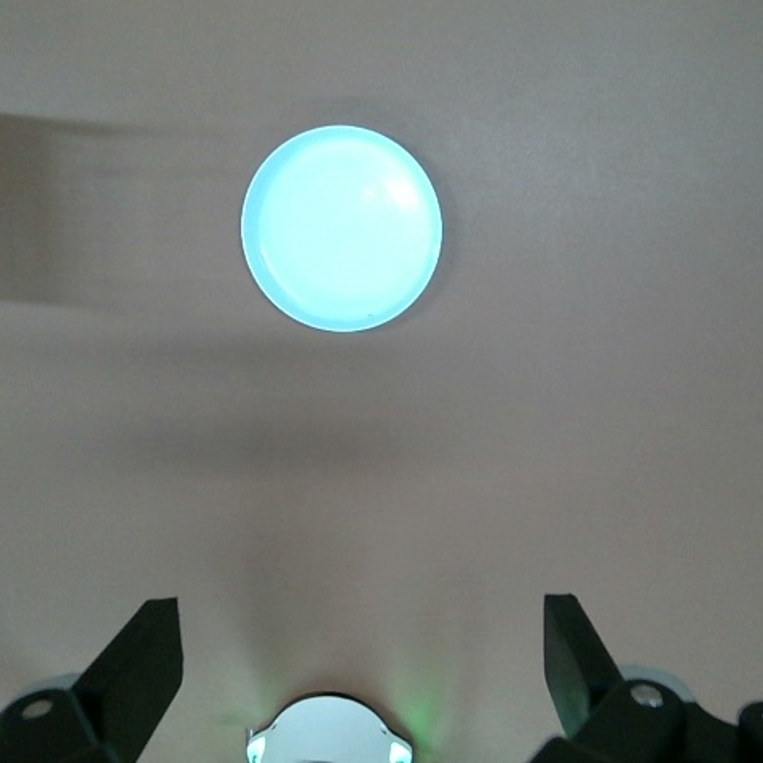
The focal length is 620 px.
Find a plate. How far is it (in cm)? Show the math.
Location: (340, 224)
Edge pixels: (341, 125), (341, 331)
Span in the image = 331 - 125 = 206 px
Real span ≈ 18.4 cm
Distance from the camera = focal length · real span / span in the image = 620 · 18.4 / 206 = 55.4 cm
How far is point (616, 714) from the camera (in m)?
0.100
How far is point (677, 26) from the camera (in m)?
0.534
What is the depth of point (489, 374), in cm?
60.9
